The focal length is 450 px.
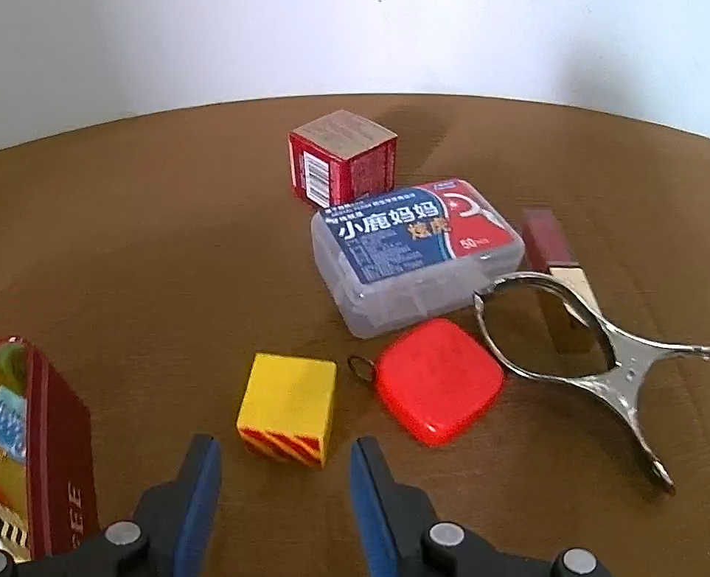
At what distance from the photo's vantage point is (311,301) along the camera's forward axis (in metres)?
0.228

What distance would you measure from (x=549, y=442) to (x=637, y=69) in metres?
0.431

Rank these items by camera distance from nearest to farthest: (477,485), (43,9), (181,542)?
(181,542), (477,485), (43,9)

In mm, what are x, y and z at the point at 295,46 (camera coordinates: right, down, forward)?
(-47, -220, 367)

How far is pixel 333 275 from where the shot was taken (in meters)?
0.220

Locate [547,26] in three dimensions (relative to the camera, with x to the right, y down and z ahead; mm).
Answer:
(194, -252, 359)

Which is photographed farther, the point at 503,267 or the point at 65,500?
the point at 503,267

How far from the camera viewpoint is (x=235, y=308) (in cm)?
21.9

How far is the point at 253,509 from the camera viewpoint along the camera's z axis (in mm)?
163

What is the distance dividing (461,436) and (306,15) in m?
0.352

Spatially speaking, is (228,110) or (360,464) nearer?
(360,464)

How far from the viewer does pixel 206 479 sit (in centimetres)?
9.1

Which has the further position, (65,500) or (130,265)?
(130,265)

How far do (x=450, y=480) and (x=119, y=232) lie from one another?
23.2 cm

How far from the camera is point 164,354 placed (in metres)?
0.198

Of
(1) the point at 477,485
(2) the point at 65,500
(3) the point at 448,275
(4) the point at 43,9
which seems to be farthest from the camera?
(4) the point at 43,9

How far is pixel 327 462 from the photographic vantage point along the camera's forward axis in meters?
0.177

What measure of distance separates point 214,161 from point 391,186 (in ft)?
0.418

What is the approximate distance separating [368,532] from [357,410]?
0.108 meters

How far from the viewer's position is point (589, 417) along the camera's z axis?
0.195 meters

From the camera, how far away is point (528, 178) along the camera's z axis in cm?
34.0

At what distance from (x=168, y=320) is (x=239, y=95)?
0.871 ft

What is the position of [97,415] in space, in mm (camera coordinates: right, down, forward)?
(-113, 56, 173)
